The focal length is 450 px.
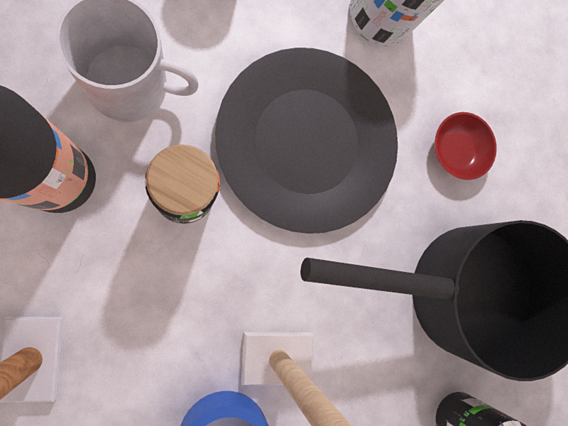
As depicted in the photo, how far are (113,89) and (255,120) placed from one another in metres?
0.174

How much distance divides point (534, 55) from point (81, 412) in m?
0.715

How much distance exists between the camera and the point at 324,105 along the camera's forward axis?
0.550 metres

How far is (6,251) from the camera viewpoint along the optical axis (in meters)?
0.472

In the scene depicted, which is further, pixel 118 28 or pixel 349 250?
pixel 349 250

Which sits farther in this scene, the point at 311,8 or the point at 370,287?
the point at 311,8

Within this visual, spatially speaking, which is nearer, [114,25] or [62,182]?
[62,182]

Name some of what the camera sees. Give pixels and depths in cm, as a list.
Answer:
- jar (182,183): 39.8 cm
- bowl (465,145): 58.5 cm
- plate (306,140): 54.3 cm
- pot (490,298): 57.7 cm

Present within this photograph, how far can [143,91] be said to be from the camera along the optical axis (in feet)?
1.419

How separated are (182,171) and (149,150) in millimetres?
130

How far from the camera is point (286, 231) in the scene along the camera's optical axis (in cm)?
53.4

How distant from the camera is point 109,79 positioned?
50.2 centimetres

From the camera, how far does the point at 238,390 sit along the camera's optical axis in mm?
509

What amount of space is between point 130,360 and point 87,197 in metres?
0.181

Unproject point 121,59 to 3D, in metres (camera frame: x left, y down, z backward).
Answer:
(0.181, -0.170, -0.506)

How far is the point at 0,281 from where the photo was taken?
0.469 metres

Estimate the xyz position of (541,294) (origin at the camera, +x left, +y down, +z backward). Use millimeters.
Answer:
(-322, 102, -568)

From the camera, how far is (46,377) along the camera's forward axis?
45.7cm
